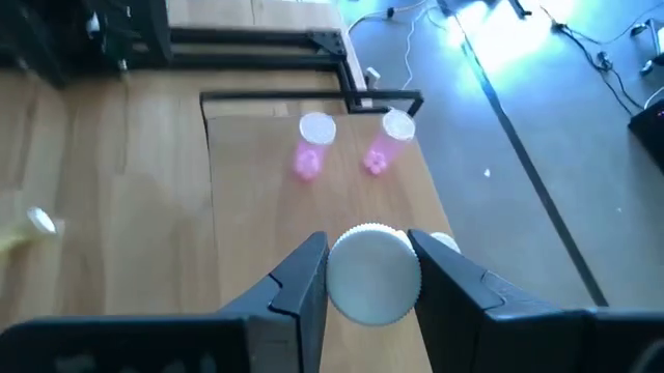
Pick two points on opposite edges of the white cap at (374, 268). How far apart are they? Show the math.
Real size ≈ 2.7 cm
Opposite edges: (374, 223), (374, 325)
Size in pixels = 325 − 223 = 102 px
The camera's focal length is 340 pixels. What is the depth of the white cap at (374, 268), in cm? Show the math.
Distance from the camera = focal length × real size ÷ size in pixels = 340 × 2.7 ÷ 102 = 9.0 cm
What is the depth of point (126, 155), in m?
0.410
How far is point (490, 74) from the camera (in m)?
2.054
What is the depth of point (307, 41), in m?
0.557
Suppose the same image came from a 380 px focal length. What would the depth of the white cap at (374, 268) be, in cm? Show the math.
Distance from the camera = focal length × real size ÷ size in pixels = 380 × 2.7 ÷ 102 = 10.1 cm
